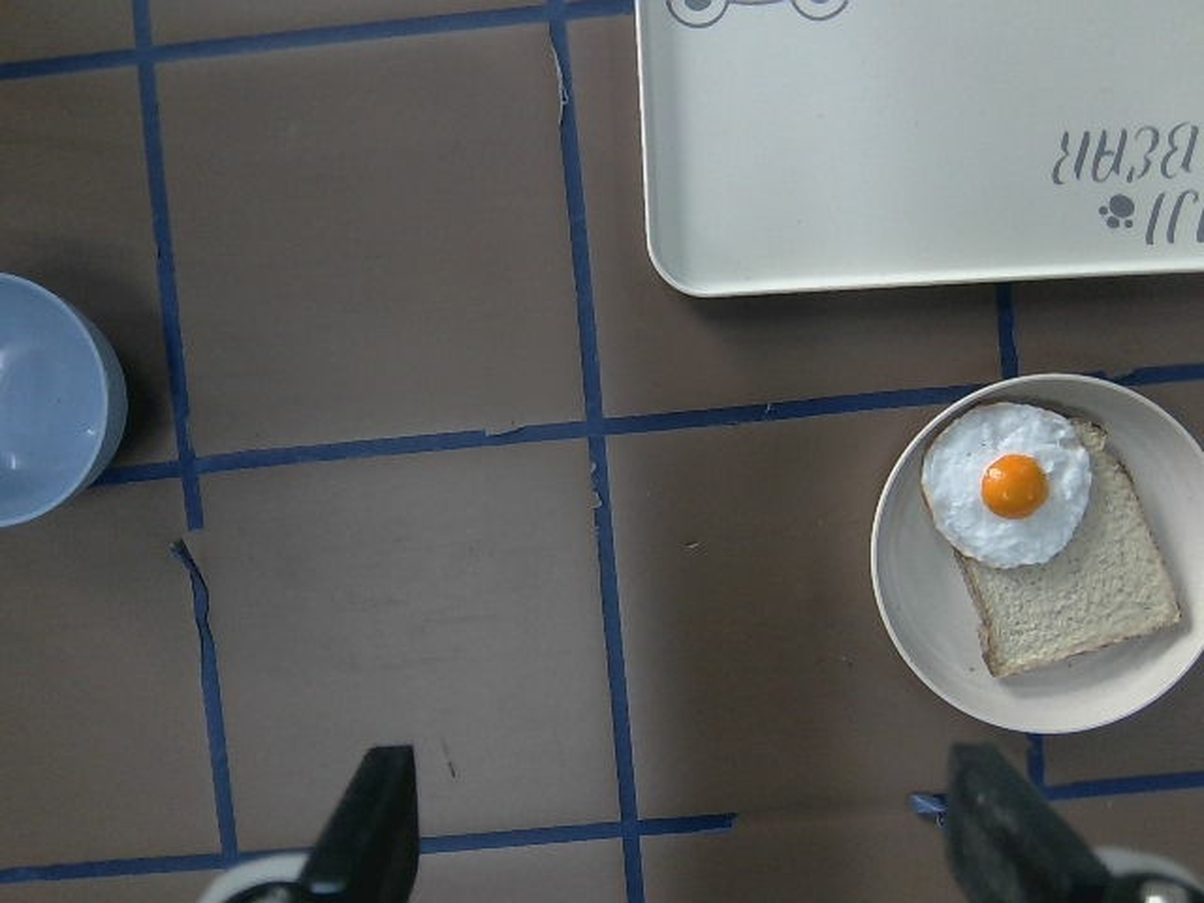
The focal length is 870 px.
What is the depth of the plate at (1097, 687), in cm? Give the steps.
Actual size: about 19.8 cm
Edge pixels: (1037, 375), (1037, 732)
Apparent size = 732 - 375 = 357 px
Distance from the camera = focal length * actual size / apparent size = 870 * 19.8 / 357 = 48.3 cm
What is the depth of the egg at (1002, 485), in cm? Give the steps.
Actual size: about 9.1 cm
Edge pixels: (922, 485), (1090, 485)
Apparent size = 1090 - 922 = 168 px
Distance from the camera = focal length * actual size / apparent size = 870 * 9.1 / 168 = 47.1 cm
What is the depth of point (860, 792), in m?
0.510
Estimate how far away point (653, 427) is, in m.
0.504
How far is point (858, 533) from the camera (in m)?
0.505
